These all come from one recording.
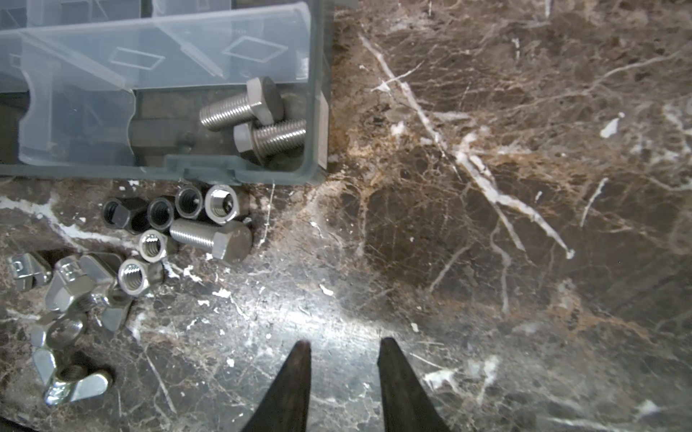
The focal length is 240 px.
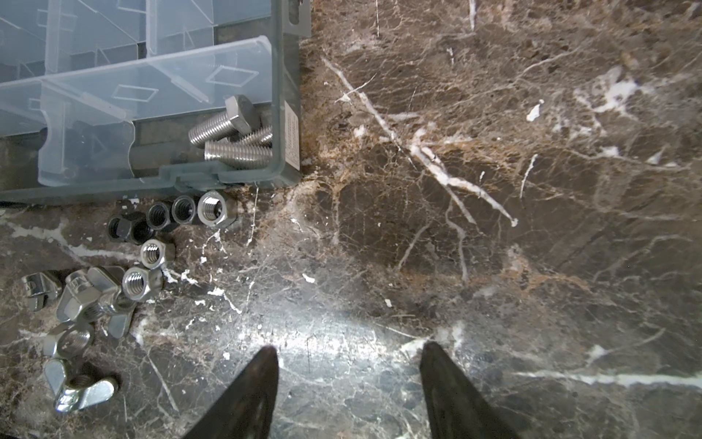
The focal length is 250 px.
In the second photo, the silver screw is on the left.
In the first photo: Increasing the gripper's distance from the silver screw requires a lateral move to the right.
